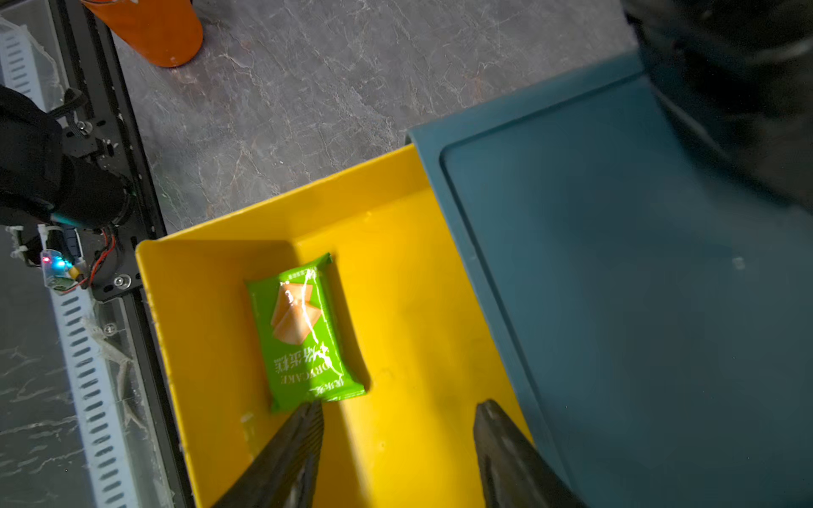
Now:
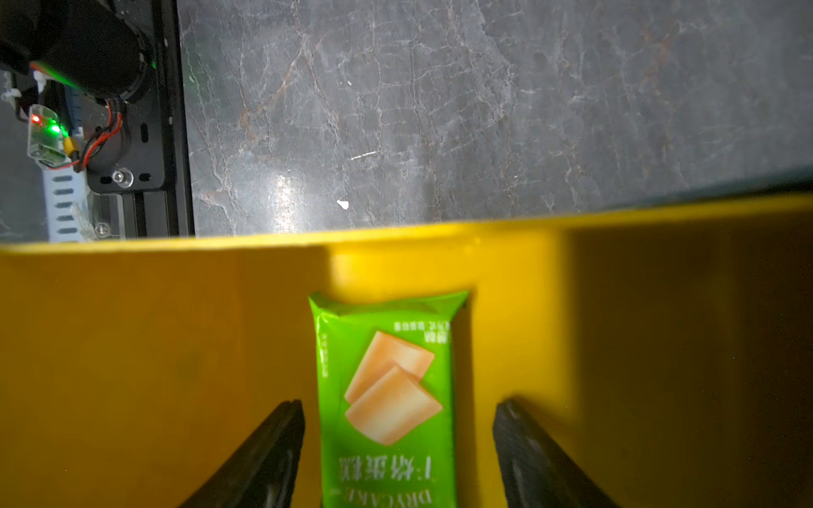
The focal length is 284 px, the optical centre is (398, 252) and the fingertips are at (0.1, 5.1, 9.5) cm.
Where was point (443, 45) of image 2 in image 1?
[339, 119]
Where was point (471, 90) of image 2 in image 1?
[366, 141]
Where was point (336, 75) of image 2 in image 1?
[271, 160]
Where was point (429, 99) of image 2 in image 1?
[339, 155]
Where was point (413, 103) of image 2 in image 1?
[329, 161]
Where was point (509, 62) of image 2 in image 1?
[385, 116]
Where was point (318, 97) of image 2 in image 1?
[261, 178]
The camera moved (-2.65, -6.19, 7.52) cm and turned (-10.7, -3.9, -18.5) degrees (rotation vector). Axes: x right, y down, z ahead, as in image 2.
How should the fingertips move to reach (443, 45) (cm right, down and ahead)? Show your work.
Same point in image 1: (339, 119)
Lens distortion: small, but non-square pixels can throw off triangulation
Depth by eye ≈ 24.3 cm
Right of the camera ≈ 3.9 cm
Down from the camera ≈ -16.6 cm
From the fingertips = (right, down, depth) - fingertips = (3.9, -16.6, 24.3) - (0.1, 5.1, 9.5) = (3.8, -21.7, 14.8) cm
Between the fingers? no
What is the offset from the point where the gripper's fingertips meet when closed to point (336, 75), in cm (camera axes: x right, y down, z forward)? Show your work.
Same point in image 1: (271, 160)
Lens distortion: small, but non-square pixels can throw off triangulation
Depth by eye ≈ 24.7 cm
Right of the camera ≈ -5.4 cm
Down from the camera ≈ -14.4 cm
From the fingertips = (right, down, depth) - fingertips = (-5.4, -14.4, 24.7) - (0.1, 5.1, 9.5) = (-5.5, -19.5, 15.2) cm
Between the fingers? no
